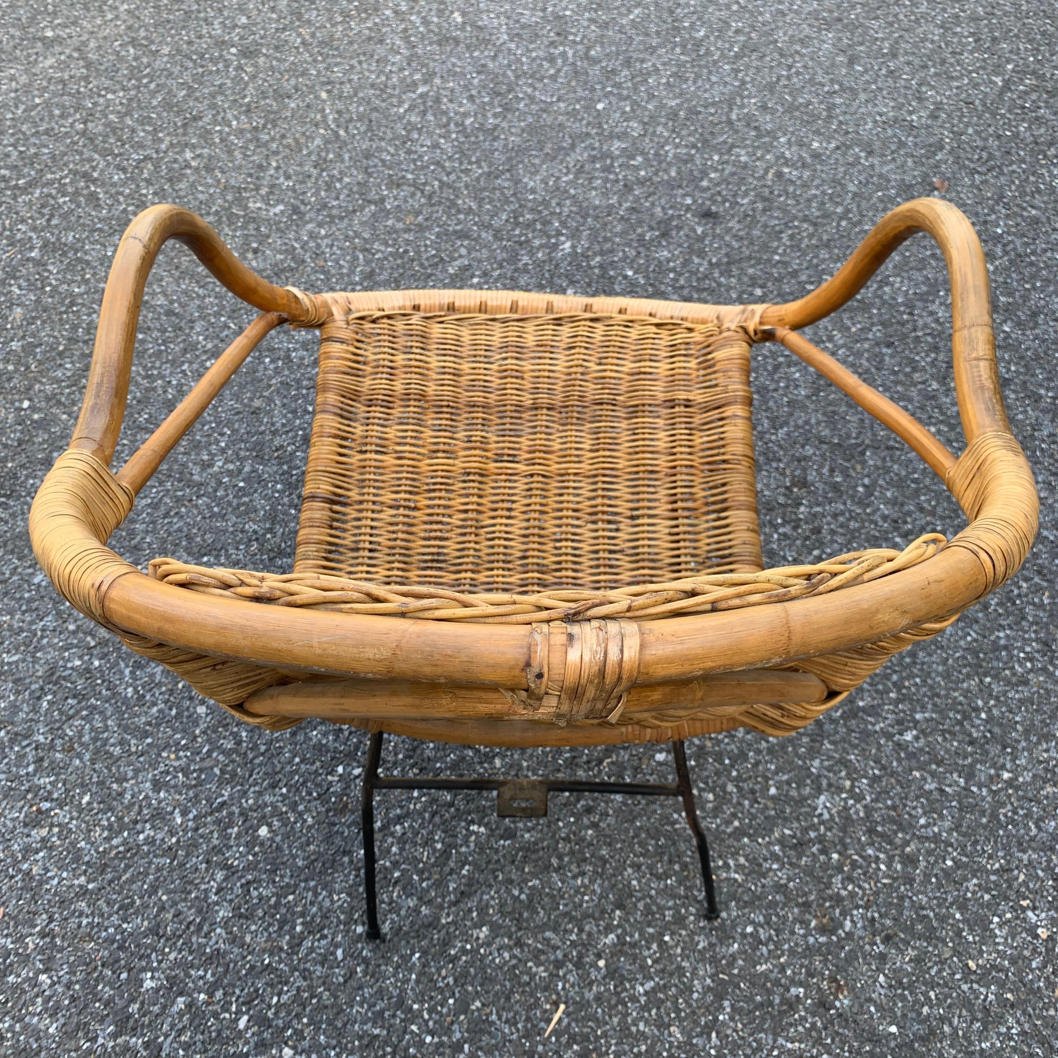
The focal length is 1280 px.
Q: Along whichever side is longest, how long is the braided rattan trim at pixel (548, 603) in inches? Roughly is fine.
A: 20 inches.
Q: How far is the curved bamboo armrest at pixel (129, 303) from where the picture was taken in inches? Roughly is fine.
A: 43 inches.
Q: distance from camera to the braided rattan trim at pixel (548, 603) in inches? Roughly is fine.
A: 32 inches.
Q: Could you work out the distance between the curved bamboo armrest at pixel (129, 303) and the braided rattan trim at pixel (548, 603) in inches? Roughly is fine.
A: 20 inches.
